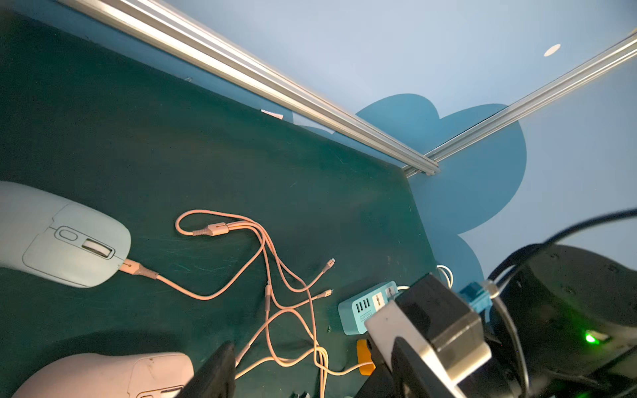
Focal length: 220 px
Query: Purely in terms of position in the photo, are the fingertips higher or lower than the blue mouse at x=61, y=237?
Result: lower
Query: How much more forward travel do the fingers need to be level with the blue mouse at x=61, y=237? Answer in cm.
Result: approx. 8.2 cm
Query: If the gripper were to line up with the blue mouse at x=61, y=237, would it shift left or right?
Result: left
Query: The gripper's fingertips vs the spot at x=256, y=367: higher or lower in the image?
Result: higher
